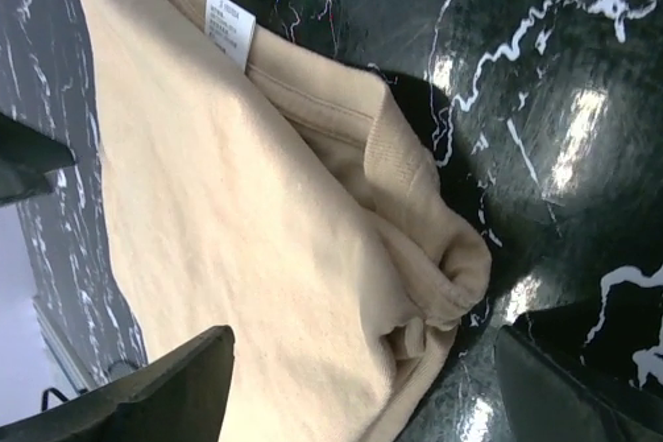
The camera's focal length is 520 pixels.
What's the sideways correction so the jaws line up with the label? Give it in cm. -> 5.2 to the left
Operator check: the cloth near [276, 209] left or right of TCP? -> left
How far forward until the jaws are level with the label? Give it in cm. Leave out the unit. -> 11.8
